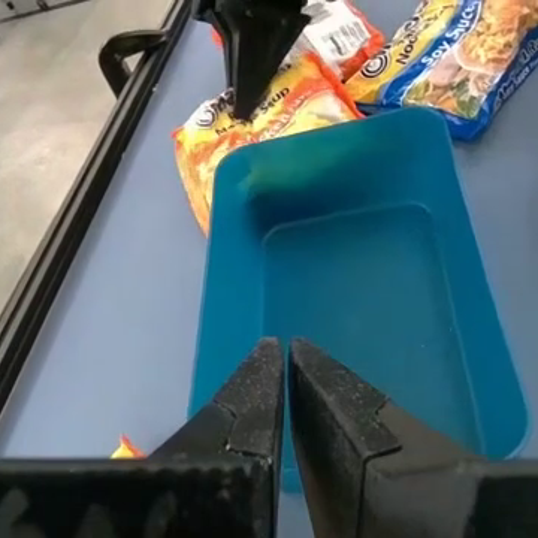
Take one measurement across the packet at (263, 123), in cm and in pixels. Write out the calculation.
True size ≈ 13.4 cm
Opposite edges: (184, 183), (331, 73)
Size in the image = sqrt((331 - 184)^2 + (183 - 73)^2) = 184 px
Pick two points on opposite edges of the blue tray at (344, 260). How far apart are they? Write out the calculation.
True size ≈ 13.3 cm
Opposite edges: (208, 255), (487, 287)
Size in the image = sqrt((487 - 208)^2 + (287 - 255)^2) = 281 px
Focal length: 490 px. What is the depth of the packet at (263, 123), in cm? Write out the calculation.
Distance = focal length * true size / size in the image = 490 * 13.4 / 184 = 35.7 cm
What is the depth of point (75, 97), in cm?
240.1
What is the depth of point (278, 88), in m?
0.351
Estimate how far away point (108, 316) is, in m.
0.336
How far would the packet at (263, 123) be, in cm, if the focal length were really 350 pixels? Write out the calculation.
Distance = focal length * true size / size in the image = 350 * 13.4 / 184 = 25.5 cm
